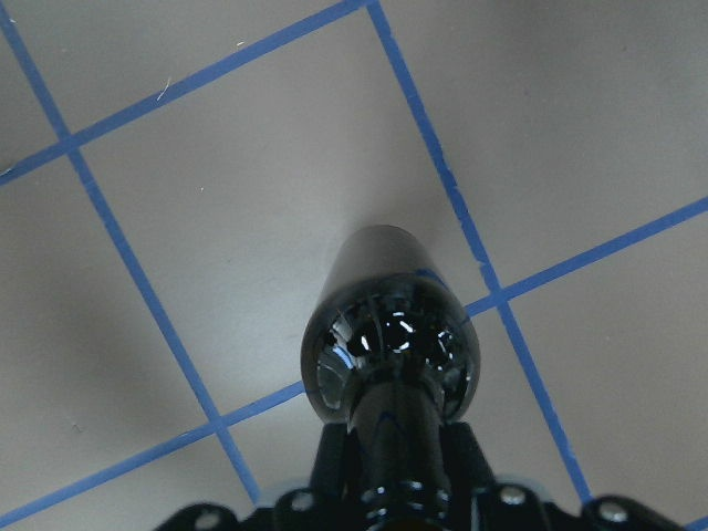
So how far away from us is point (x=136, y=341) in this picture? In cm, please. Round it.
39
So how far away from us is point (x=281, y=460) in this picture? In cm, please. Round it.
41
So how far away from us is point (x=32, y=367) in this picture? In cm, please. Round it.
39
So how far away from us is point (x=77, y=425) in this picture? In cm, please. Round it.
40
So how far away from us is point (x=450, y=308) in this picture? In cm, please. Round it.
20
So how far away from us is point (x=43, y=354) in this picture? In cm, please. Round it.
39
